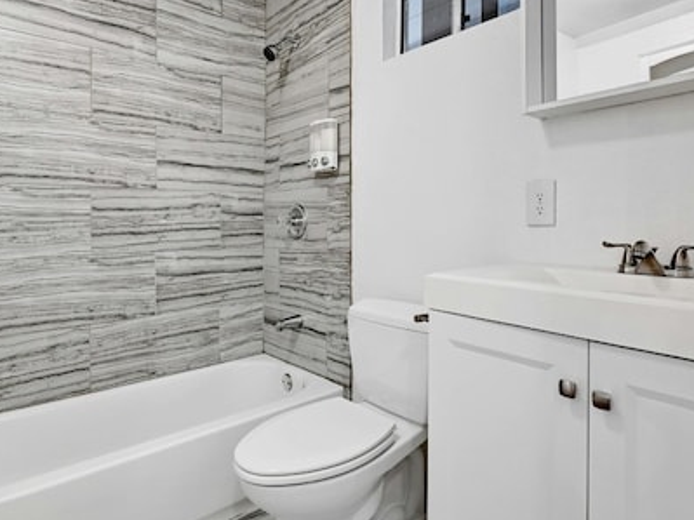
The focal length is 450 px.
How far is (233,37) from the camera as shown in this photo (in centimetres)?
231

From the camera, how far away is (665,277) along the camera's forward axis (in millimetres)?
1002

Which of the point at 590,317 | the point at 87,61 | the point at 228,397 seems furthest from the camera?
the point at 228,397

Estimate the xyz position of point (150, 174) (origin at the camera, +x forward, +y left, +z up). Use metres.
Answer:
(2.10, 0.92, 0.41)

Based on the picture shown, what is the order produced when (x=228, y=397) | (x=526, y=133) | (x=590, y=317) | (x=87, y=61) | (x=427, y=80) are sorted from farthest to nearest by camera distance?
(x=228, y=397)
(x=87, y=61)
(x=427, y=80)
(x=526, y=133)
(x=590, y=317)

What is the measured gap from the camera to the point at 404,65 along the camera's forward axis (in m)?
1.68

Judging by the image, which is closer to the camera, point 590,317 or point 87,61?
point 590,317

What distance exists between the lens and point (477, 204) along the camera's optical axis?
1.47 m

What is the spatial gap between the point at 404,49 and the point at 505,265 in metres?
1.01

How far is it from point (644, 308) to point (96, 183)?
2046 millimetres

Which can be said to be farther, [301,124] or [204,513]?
[301,124]

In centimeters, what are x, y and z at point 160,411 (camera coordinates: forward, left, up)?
(214, 86, -69)

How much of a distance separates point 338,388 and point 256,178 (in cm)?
120

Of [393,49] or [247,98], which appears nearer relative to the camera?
[393,49]

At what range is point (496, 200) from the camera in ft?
4.64

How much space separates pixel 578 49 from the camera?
115 centimetres

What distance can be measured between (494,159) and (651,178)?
0.44 meters

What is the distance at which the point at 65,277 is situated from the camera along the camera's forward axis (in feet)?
6.32

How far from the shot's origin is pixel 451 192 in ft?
5.08

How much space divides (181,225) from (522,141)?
5.30 ft

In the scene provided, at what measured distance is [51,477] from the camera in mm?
1361

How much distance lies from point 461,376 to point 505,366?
124mm

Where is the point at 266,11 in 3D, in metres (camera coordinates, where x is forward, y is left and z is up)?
(2.40, 0.44, 1.38)
